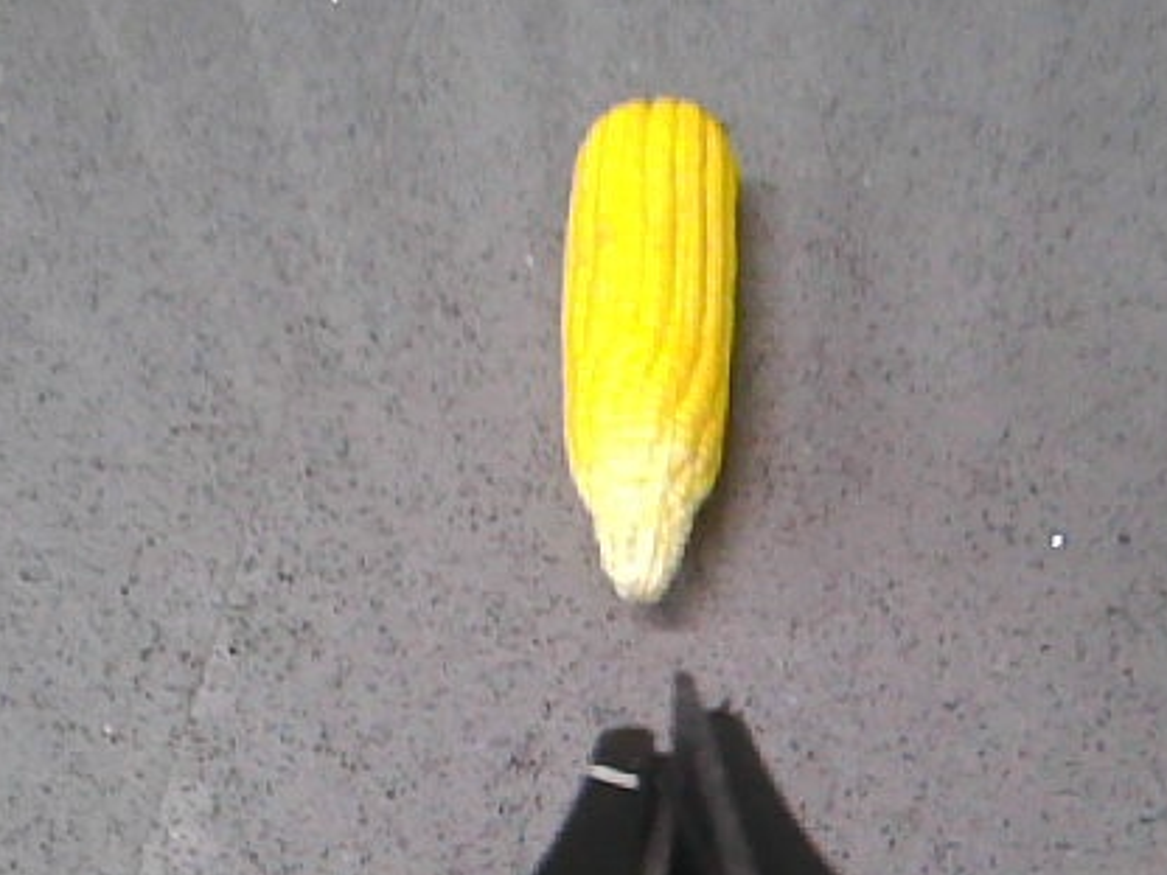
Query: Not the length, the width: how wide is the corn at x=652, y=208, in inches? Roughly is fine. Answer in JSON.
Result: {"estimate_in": 2}
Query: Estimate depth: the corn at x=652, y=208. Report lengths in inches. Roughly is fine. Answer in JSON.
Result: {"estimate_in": 16}
